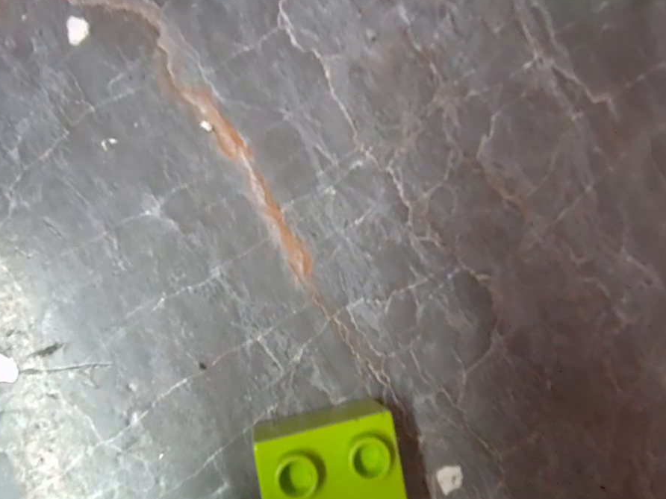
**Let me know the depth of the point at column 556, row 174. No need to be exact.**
Roughly 0.14 m from the viewpoint.

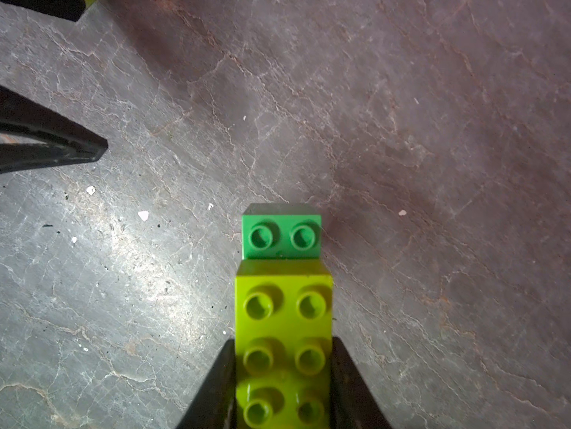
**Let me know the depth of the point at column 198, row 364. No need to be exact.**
Roughly 0.24 m from the viewpoint.

